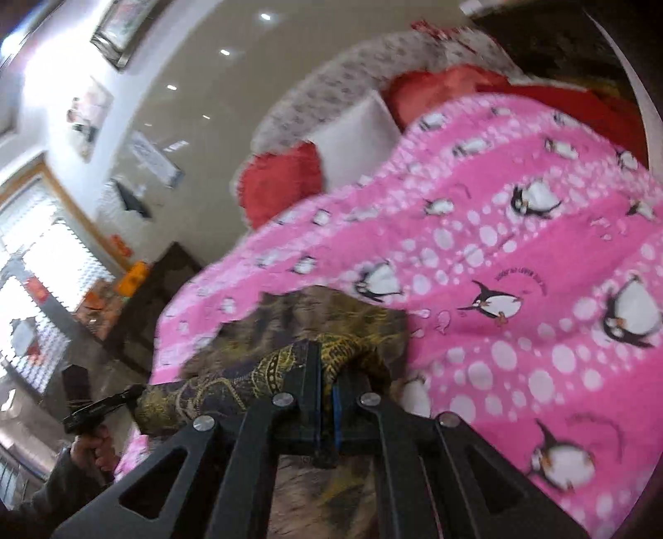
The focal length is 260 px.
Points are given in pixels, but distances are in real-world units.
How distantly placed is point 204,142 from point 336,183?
3.292 ft

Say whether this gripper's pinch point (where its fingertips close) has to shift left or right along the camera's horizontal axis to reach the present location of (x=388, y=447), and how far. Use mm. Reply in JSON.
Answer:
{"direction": "right", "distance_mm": 17}

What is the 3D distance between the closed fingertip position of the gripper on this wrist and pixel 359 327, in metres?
0.12

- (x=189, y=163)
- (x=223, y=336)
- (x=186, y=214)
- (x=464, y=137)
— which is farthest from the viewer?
(x=186, y=214)

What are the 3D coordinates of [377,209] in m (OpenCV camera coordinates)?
(0.084, -0.108, 0.351)

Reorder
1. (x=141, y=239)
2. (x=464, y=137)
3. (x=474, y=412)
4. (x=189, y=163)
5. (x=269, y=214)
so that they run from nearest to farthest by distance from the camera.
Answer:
(x=474, y=412) < (x=464, y=137) < (x=269, y=214) < (x=189, y=163) < (x=141, y=239)

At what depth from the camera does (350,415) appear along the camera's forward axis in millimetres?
75

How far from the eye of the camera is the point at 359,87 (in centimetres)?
66.7

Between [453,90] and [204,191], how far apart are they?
146.7 centimetres

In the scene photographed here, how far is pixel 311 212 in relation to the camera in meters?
0.48

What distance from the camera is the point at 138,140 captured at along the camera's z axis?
1.19 m

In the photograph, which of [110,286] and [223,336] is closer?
[223,336]

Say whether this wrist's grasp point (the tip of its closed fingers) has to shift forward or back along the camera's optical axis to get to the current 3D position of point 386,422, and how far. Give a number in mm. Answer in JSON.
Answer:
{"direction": "back", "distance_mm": 63}

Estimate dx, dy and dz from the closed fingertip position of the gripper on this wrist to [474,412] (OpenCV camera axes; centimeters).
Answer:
(10.4, 5.1, 0.4)

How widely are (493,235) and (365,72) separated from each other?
81.0 centimetres

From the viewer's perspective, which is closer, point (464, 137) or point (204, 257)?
point (464, 137)

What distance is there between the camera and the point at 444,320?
7.59 inches

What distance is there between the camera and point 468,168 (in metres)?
0.23

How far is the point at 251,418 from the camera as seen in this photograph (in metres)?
0.07

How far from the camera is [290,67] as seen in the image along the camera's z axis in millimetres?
874

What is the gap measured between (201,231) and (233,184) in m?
0.76

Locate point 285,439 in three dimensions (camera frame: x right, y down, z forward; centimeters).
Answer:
(-1.1, 4.8, 6.7)

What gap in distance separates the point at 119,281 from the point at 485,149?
275.6cm

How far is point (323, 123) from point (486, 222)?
788 mm

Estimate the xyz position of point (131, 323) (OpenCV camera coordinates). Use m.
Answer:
(-1.294, 0.275, 1.382)

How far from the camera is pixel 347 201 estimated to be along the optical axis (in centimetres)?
42.8

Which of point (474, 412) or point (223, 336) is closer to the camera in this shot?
point (474, 412)
